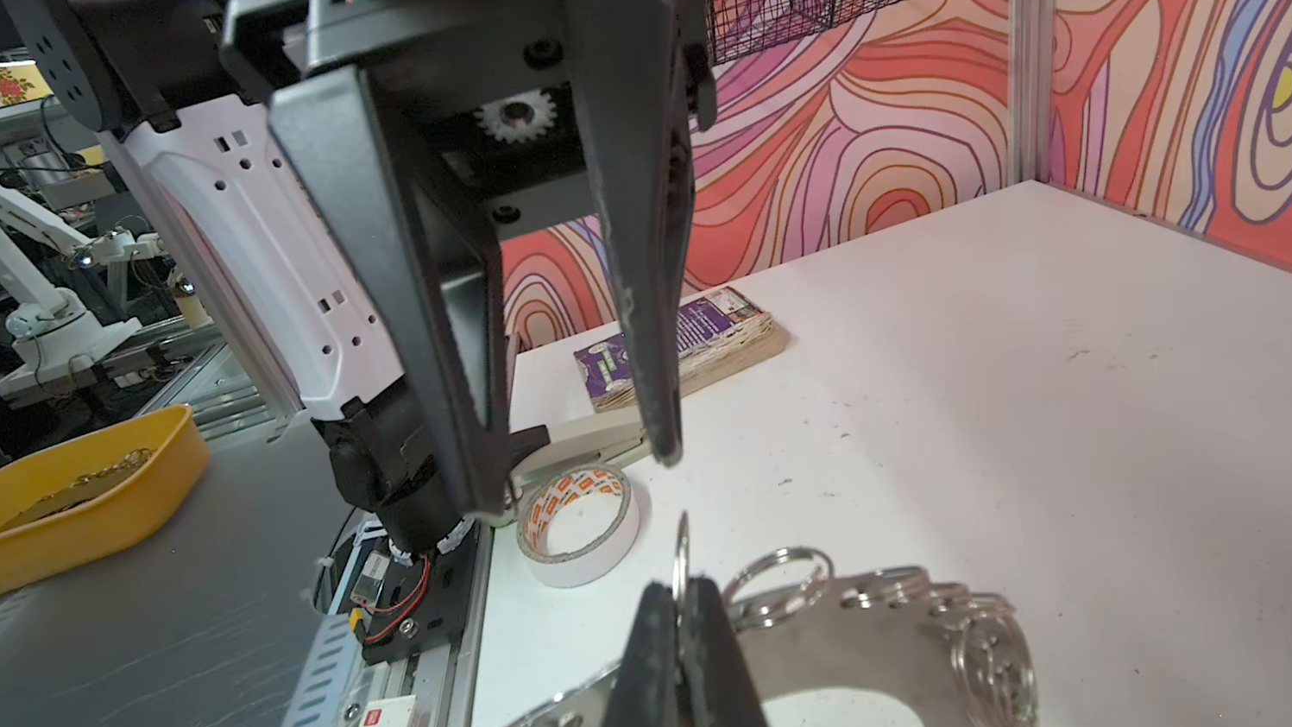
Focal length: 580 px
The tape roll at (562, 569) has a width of 8.7 cm.
